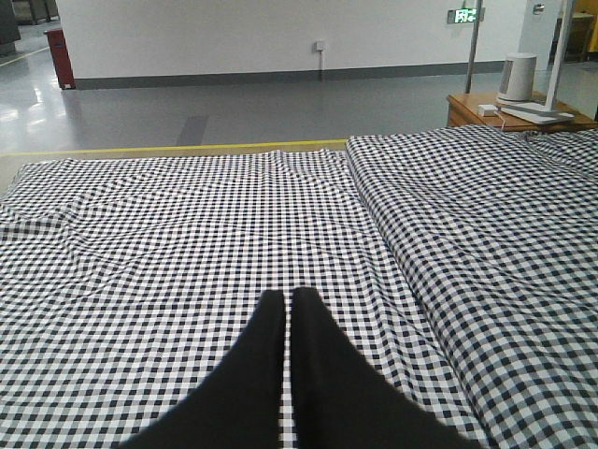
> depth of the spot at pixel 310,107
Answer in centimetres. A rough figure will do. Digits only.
372
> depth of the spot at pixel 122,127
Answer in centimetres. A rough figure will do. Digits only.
341
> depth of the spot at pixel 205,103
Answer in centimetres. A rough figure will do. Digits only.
390
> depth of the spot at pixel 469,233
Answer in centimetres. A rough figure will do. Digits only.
86
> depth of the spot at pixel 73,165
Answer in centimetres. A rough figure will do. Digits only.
145
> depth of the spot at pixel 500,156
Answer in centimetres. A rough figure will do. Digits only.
114
